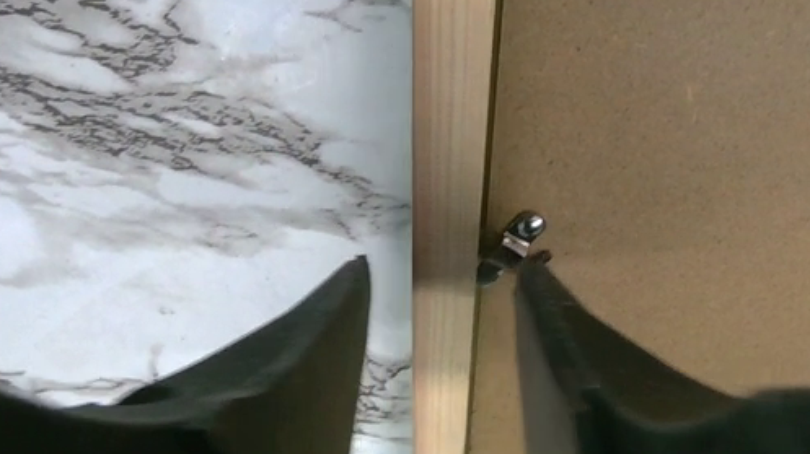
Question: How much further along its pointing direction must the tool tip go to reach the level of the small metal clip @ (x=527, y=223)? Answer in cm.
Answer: 1.1 centimetres

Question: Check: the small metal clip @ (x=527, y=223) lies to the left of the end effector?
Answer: no

